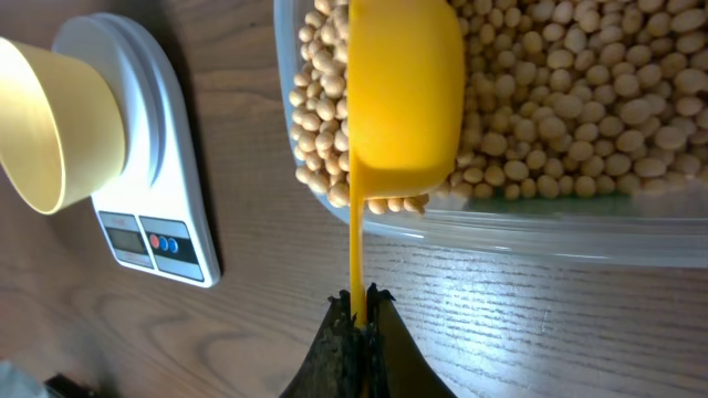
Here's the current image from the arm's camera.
Could you work out how far sideways the hand has to go to line up with the yellow scoop at (406, 51)?
1.5 centimetres to the right.

How far is the pale yellow bowl at (62, 136) from the fingertips, broken down into sideways, up-down and forward-back?
(1) 17.6 centimetres to the right, 1.5 centimetres up, 13.8 centimetres forward
(2) 17.6 centimetres to the left, 1.5 centimetres up, 13.8 centimetres forward
(2)

camera to the scale at (148, 205) distance pls
(1) 29.6 centimetres
(2) 16.8 centimetres
(3) 52.2 centimetres
(1)

On which side, left or right, of the fingers is the scale at (148, 205)?
(1) left
(2) right
(1)

Determine, in the wrist camera frame, whether the TCP must shift up or down to point straight at the yellow scoop at (406, 51).
(1) up
(2) down
(1)

gripper pushed 1 centimetre where it points... still short of the yellow scoop at (406, 51)?
(1) Yes
(2) No
(1)

